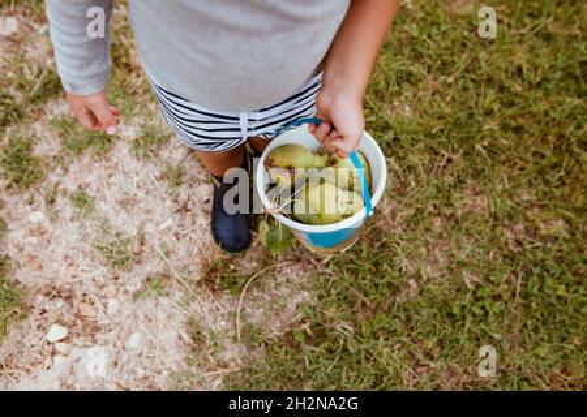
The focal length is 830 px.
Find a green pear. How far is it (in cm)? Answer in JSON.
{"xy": [326, 203], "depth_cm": 113.6}
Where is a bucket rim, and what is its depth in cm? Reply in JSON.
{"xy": [333, 226], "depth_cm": 111.3}
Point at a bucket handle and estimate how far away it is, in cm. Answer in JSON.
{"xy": [351, 157], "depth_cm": 113.0}
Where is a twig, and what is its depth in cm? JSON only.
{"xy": [247, 287], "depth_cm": 141.9}
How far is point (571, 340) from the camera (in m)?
1.395
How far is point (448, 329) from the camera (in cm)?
139.4
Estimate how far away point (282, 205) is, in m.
1.141
